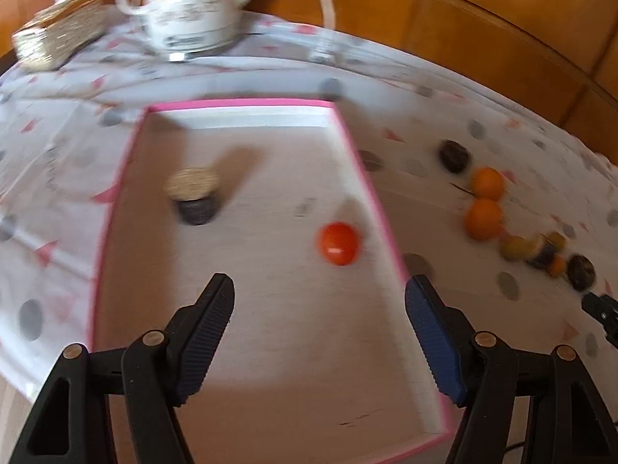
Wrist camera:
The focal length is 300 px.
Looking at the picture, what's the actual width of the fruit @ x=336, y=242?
28 mm or so.
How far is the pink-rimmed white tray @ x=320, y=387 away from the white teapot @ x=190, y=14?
I get 429 mm.
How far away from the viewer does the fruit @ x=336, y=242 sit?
Maybe 192 mm.
